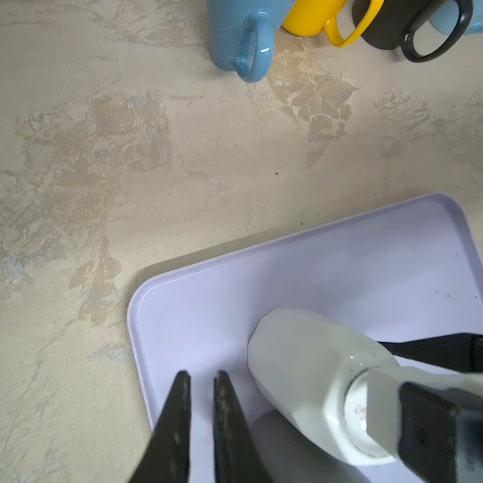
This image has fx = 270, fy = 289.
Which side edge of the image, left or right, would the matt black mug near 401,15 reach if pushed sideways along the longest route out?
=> Left.
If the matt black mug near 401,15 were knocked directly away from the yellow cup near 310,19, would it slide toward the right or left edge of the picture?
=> Right.
